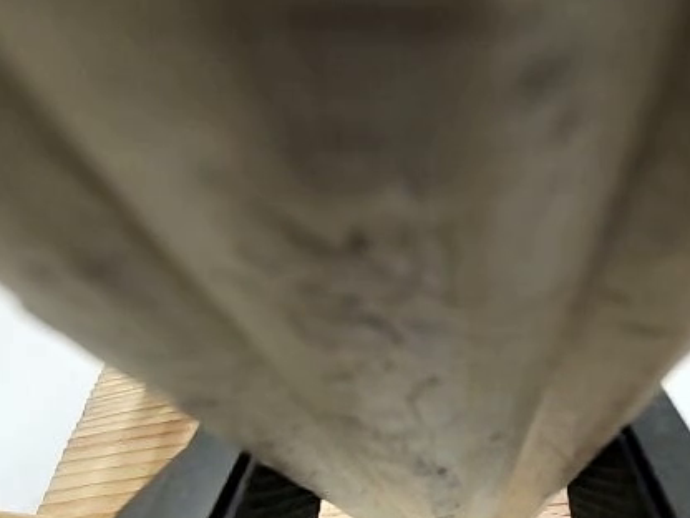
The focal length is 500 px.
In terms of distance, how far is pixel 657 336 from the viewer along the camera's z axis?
4.3 cm

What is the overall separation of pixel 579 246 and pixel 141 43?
0.106ft

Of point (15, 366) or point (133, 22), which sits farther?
point (15, 366)

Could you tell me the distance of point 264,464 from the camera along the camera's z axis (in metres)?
0.068

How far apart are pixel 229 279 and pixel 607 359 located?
36mm

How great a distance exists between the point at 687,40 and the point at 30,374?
364mm

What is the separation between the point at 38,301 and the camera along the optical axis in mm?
47

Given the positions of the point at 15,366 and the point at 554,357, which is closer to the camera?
the point at 554,357

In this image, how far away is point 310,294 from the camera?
44mm

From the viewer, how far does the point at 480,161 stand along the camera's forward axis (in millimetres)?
34

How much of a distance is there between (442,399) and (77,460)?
21.5 cm

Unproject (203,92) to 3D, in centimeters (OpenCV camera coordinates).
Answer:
(-0.9, -1.0, 3.5)

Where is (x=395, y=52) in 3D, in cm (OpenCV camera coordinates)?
(0.3, -1.2, 3.1)

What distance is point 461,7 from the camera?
0.030 metres

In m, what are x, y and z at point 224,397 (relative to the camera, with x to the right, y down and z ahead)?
(-0.013, 0.015, 0.057)

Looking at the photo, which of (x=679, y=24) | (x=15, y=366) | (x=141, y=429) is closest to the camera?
(x=679, y=24)

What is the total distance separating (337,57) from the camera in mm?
32

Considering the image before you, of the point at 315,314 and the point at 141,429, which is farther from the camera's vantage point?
the point at 141,429

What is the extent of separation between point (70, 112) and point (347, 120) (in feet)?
0.060

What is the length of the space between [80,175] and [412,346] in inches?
1.14

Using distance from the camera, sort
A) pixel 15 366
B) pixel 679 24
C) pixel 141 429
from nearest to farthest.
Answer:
1. pixel 679 24
2. pixel 141 429
3. pixel 15 366

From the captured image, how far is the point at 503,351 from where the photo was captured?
0.046 m

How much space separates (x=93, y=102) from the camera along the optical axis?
37mm
